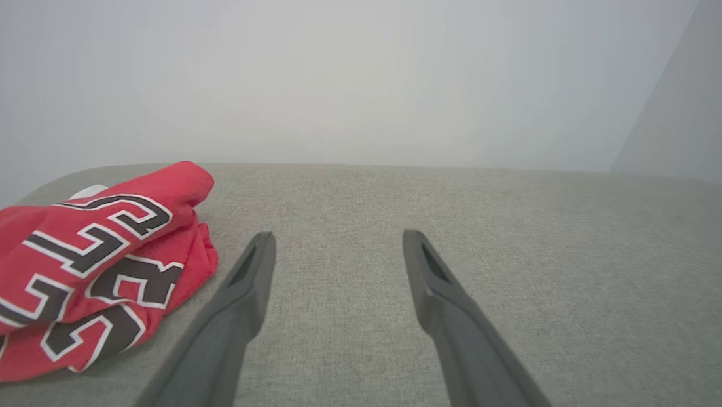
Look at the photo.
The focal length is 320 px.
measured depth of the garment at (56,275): 14.2 cm
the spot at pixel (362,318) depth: 21.0 cm
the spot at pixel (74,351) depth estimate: 14.7 cm
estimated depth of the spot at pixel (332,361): 18.9 cm
